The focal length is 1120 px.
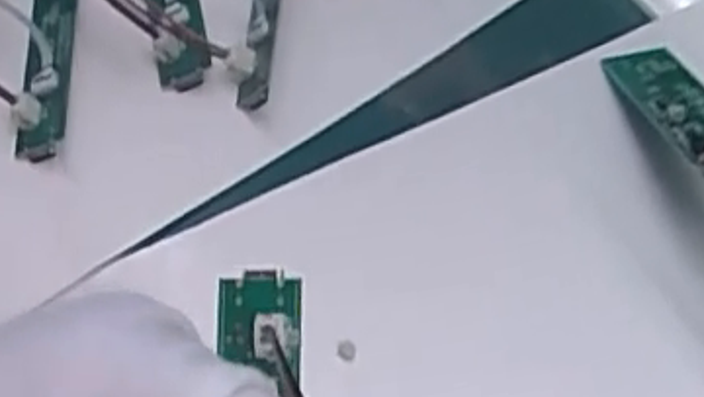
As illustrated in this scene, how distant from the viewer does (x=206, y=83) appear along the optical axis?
333 mm

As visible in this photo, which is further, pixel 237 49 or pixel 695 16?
pixel 695 16

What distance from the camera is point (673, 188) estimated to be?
0.35m

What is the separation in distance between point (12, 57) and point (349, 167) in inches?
4.18

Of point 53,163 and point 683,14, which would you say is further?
point 683,14

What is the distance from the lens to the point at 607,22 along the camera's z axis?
1.222 feet

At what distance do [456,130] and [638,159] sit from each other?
0.06 metres

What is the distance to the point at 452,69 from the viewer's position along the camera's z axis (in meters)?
0.36

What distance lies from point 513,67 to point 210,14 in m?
0.10

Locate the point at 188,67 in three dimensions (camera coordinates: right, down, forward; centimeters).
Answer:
(-4.9, -3.9, 33.0)

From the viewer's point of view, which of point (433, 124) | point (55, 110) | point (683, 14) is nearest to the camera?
point (55, 110)

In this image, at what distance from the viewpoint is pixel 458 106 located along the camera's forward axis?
0.35 metres

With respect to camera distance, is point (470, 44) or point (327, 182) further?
point (470, 44)

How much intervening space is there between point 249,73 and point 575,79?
4.20 inches

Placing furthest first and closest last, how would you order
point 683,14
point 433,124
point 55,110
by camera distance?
point 683,14, point 433,124, point 55,110

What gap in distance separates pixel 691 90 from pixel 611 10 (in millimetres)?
46

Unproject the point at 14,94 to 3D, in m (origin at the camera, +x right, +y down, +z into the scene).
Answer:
(-0.095, -0.029, 0.310)

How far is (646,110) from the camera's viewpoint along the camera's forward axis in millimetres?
340

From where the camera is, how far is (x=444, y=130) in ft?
1.13

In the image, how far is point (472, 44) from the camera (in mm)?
365

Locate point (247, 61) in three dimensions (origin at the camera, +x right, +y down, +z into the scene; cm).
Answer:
(-3.1, -4.1, 33.2)

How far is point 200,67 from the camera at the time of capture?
0.33 meters

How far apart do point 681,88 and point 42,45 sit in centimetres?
19.2
